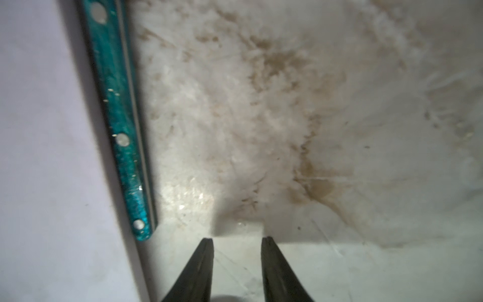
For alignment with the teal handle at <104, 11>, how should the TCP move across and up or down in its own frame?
0.052 m to the left / 0.103 m up
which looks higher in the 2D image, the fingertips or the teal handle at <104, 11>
the teal handle at <104, 11>
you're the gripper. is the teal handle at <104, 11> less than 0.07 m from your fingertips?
no
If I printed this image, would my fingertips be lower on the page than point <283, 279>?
no
